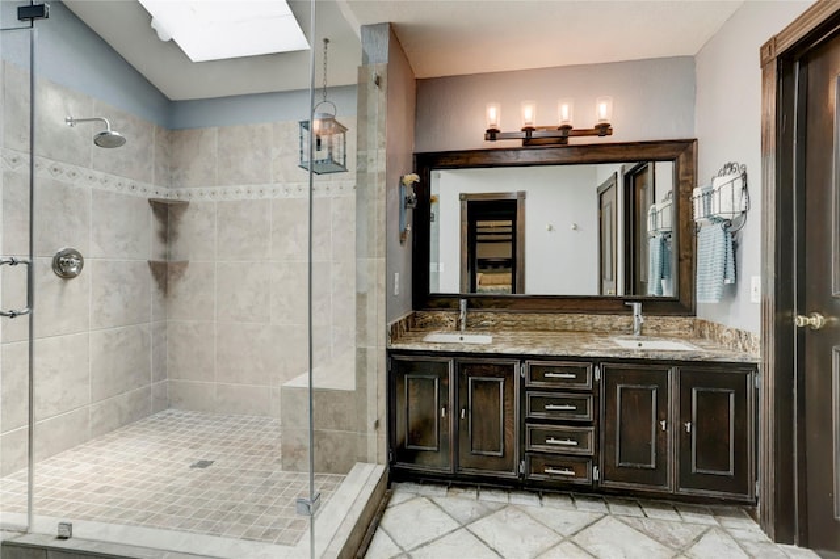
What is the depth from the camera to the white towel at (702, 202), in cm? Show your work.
Edge pixels: (701, 186), (700, 223)
Physical size parallel to the image plane ≈ 21.0 cm
Size in the image = sqrt((701 - 700)^2 + (223 - 186)^2) = 37 px
Focal length ≈ 410 px
Depth = focal length * physical size / size in the image = 410 * 21.0 / 37 = 232.7 cm
